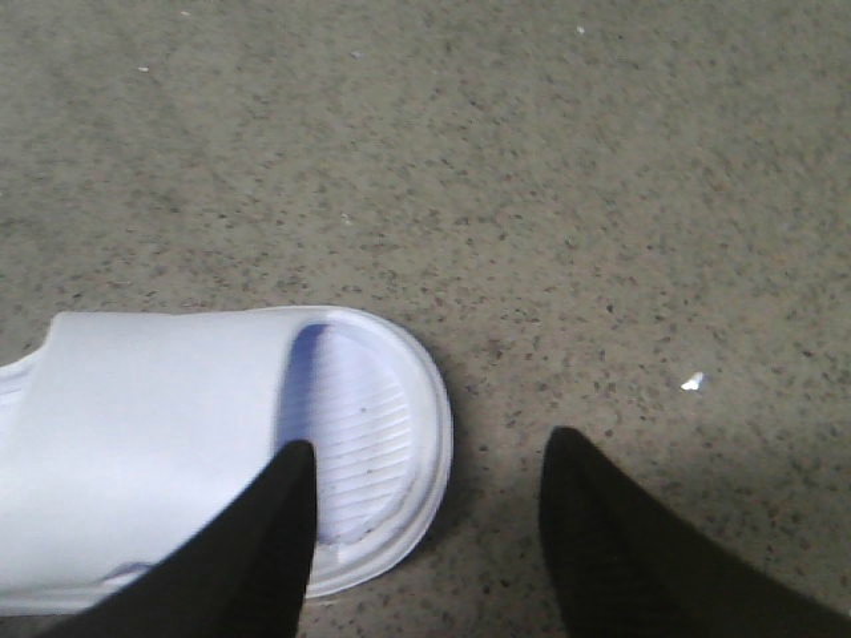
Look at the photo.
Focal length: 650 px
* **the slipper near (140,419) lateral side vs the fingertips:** left
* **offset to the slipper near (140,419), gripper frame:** 8.4 cm to the left / 2.6 cm down / 6.8 cm forward
